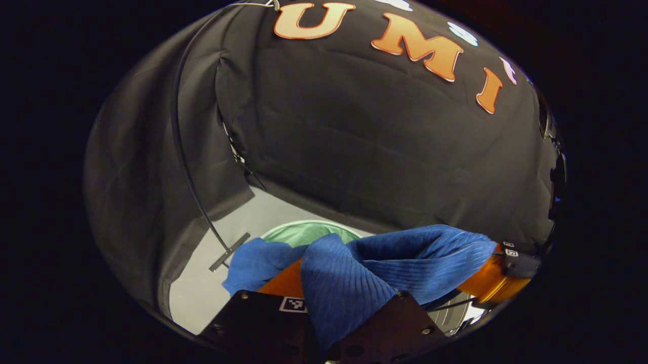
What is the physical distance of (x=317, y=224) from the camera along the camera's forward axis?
42.1cm

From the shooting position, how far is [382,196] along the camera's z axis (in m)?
0.787

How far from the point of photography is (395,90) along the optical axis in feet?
1.478

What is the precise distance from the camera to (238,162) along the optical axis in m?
0.815

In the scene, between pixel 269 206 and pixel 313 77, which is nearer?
pixel 313 77

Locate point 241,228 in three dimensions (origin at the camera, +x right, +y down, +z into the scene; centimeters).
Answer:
(-44.4, 27.4, 77.4)

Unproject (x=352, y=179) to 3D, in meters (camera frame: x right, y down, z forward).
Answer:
(0.141, -0.029, 0.767)

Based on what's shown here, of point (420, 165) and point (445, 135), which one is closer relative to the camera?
point (445, 135)

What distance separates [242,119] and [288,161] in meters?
0.351

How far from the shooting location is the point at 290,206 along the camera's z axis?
3.036 ft

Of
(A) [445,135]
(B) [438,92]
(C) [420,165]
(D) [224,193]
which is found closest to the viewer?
(B) [438,92]

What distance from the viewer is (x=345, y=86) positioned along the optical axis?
19.27 inches

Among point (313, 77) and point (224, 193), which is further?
point (224, 193)

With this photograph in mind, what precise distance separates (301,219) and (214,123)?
2.480 ft

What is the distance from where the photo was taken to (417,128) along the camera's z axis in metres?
0.529

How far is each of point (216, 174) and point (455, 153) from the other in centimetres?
117.8

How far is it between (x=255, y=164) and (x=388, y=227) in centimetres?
90.2

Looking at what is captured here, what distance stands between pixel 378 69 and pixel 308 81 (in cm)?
27.2

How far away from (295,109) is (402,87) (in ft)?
1.433

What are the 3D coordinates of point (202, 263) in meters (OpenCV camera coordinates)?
(-0.655, 0.486, 0.595)

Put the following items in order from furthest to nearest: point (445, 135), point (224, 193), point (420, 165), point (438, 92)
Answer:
point (224, 193)
point (420, 165)
point (445, 135)
point (438, 92)

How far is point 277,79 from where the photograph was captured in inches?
20.11

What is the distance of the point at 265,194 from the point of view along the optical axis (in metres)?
0.943
